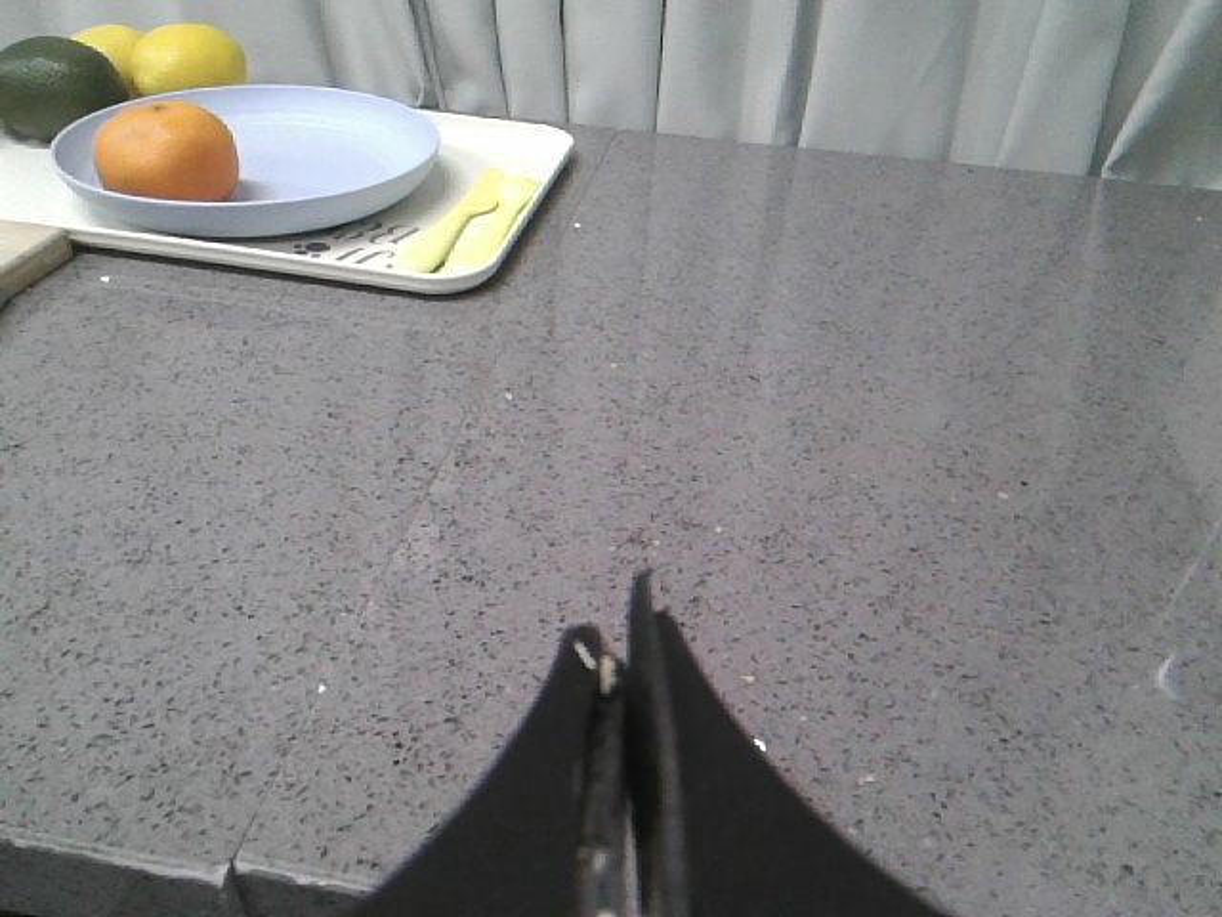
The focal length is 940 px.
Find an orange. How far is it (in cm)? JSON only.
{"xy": [163, 148], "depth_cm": 50.6}
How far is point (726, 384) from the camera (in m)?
0.444
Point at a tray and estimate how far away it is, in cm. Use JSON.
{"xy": [354, 253], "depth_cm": 52.9}
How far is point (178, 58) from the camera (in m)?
0.658
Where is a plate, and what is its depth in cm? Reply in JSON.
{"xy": [329, 157], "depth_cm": 65.5}
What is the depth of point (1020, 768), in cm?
27.9
